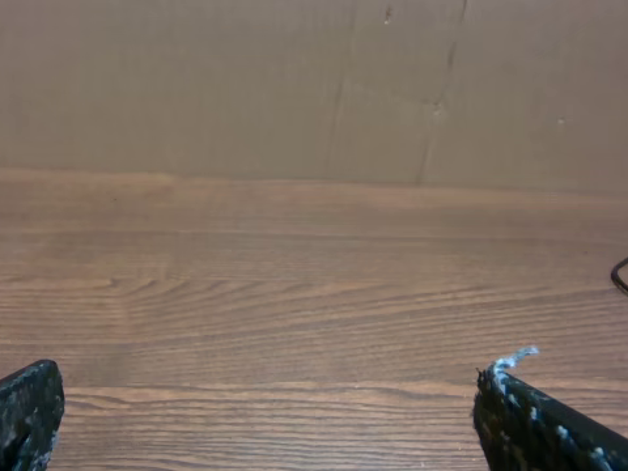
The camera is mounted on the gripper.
[request] Point (390, 164) is how far from the camera? Answer in millimeters.
[reply] Roughly 646 mm.
[request] Give the depth of point (373, 229) relative to the camera. Answer in millimeters.
[reply] I'd say 522 mm.
[request] Need the camera-distance difference: point (517, 203) minus point (45, 110). Answer in millimeters.
[reply] 136 mm farther.
[request] What's the distance from my viewpoint to point (386, 76)? Answer in millimeters.
[reply] About 583 mm.
